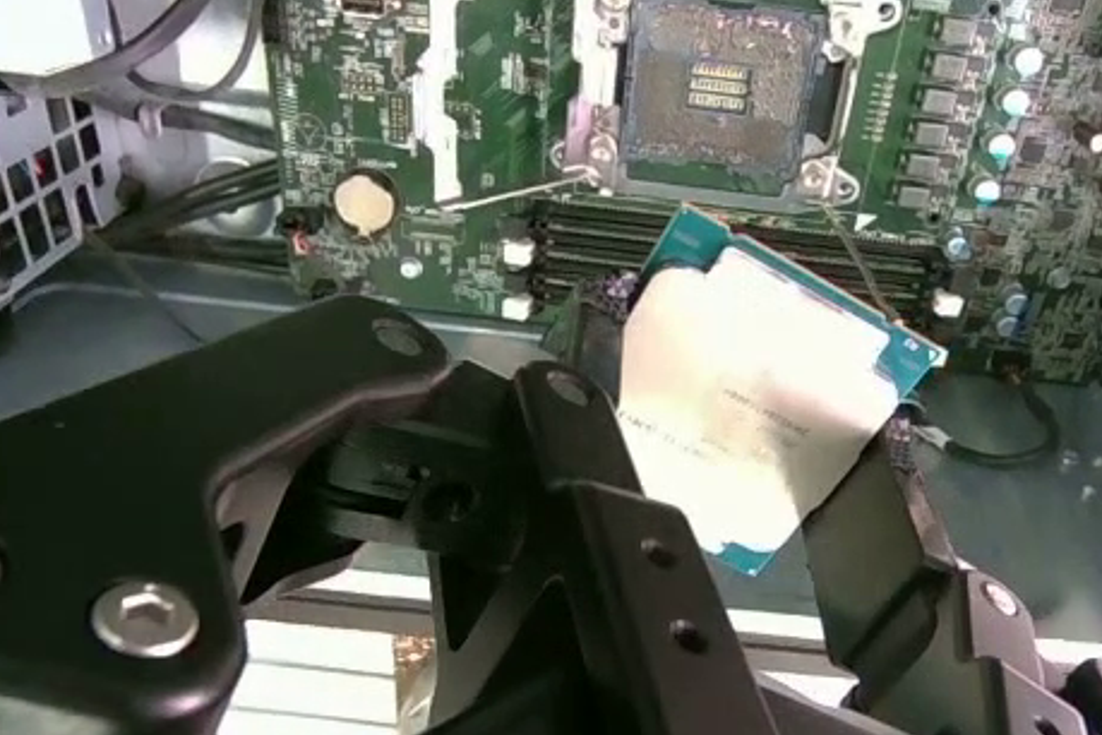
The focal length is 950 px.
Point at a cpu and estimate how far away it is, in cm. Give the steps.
Position in the image: (769, 383)
Opposite edges: (622, 329), (850, 466)
Size in the image = √((850 − 622)² + (466 − 329)²) = 266 px
Actual size ≈ 4.2 cm
Depth = focal length × actual size ÷ size in the image = 950 × 4.2 ÷ 266 = 15.0 cm
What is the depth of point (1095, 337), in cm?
34.6
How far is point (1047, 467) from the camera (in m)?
0.312
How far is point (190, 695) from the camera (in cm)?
6.2
